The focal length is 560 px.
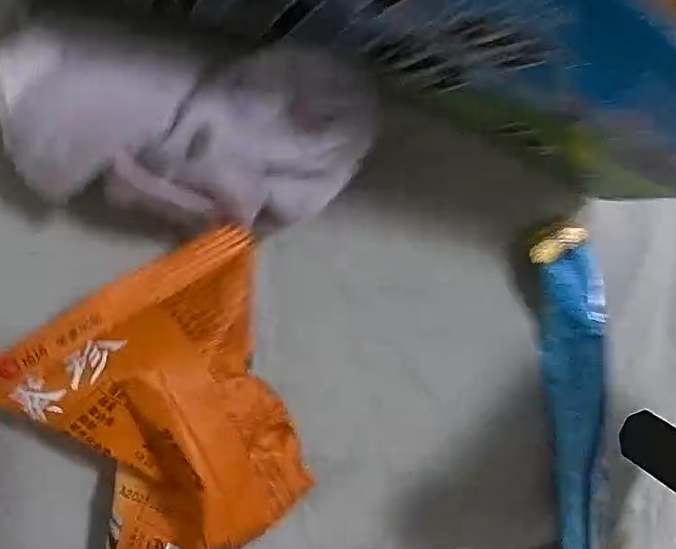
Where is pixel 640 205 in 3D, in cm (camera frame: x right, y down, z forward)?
(15.9, -4.3, 26.2)

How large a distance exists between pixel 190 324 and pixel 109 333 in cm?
2.2

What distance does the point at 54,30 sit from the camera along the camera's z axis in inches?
4.90

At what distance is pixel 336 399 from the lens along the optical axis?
0.180 meters

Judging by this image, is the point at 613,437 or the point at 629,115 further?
the point at 613,437

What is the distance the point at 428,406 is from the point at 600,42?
138mm

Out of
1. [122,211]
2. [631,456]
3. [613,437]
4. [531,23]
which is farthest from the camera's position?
[613,437]

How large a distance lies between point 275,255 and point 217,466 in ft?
0.217

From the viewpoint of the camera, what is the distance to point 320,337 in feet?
0.583

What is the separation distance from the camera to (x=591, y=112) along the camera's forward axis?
0.451 ft

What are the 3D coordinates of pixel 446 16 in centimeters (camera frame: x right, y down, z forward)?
(2.6, -5.6, 11.0)

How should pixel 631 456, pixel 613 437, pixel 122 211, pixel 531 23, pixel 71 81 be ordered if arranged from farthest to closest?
1. pixel 613 437
2. pixel 631 456
3. pixel 122 211
4. pixel 71 81
5. pixel 531 23

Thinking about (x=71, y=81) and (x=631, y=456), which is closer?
(x=71, y=81)

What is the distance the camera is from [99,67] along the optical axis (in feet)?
0.424

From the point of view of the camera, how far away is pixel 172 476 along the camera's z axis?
0.456 ft

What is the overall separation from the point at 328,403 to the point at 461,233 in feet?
0.261

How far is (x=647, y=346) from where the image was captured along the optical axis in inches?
10.37

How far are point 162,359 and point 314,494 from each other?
0.239 feet

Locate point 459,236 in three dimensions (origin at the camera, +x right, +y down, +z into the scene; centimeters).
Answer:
(4.5, -1.5, 20.4)

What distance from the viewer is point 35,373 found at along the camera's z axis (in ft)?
0.417

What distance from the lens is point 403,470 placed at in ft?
0.629

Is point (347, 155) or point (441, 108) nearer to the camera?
point (347, 155)

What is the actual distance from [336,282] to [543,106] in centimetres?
8.6
